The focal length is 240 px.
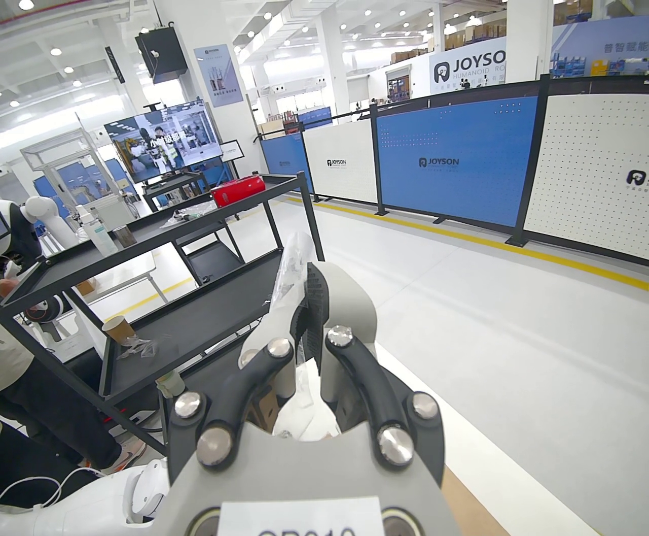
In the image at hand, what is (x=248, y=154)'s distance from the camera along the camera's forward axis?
3.649 m

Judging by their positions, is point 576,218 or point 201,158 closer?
point 576,218

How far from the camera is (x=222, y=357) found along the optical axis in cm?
117.6

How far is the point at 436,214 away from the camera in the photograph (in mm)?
2378

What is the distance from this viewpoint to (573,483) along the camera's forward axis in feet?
2.574

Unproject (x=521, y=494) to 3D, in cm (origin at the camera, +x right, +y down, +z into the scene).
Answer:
(38.1, 40.1, 42.0)

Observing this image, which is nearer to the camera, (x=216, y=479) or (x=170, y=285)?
(x=216, y=479)

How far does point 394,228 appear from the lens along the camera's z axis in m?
2.559

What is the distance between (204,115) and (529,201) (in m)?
3.853

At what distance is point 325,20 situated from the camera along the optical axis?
4.113 meters

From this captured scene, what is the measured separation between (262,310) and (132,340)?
1.452 feet

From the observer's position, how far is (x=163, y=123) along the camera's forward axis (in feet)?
10.169

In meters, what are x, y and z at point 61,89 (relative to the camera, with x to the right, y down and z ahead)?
(-4.078, -3.016, 3.437)

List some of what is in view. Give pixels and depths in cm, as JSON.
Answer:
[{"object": "black two-tier rack", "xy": [167, 315], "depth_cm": 92.5}, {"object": "big screen", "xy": [162, 139], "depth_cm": 315.0}]

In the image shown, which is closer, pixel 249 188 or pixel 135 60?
pixel 249 188

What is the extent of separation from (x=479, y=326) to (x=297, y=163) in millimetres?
3104

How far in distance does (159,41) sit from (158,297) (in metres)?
3.285

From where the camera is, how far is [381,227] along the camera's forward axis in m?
2.628
